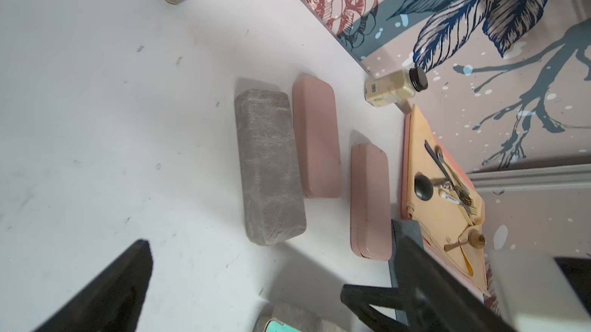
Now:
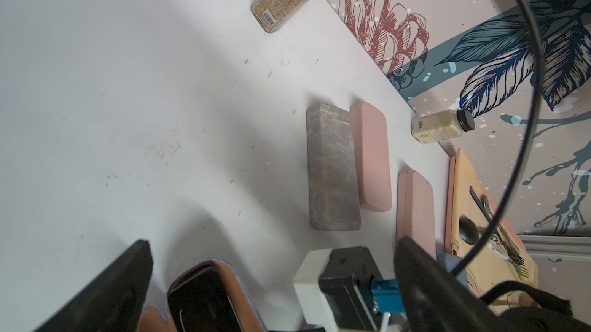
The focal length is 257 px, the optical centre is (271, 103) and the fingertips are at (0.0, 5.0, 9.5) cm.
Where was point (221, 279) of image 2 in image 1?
out of view
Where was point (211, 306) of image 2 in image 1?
out of view
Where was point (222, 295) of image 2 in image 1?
out of view
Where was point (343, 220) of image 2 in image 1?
[283, 229]
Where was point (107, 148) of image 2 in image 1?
out of view
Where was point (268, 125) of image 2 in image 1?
[183, 129]
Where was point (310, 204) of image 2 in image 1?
[245, 216]
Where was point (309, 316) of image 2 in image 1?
out of view
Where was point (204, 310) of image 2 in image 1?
out of view
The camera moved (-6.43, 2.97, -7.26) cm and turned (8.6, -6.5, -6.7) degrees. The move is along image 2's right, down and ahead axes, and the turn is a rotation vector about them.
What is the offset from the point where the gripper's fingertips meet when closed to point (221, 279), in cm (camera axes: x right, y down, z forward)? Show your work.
Same point in image 1: out of view, so can't triangulate
Depth ≈ 17.2 cm
Right of the camera ≈ -3.3 cm
Down from the camera ≈ 11.1 cm
Offset = (right, down, depth) - fingertips = (-3.3, 11.1, 17.2) - (0.0, 5.0, 9.5) = (-3.3, 6.1, 7.7) cm
Between the fingers? no
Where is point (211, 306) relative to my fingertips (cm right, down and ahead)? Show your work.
Same point in image 1: out of view, so can't triangulate
Depth ≈ 16.9 cm
Right of the camera ≈ -4.0 cm
Down from the camera ≈ 12.5 cm
Offset = (right, down, depth) - fingertips = (-4.0, 12.5, 16.9) - (0.0, 5.0, 9.5) = (-4.0, 7.5, 7.4) cm
Between the fingers? no
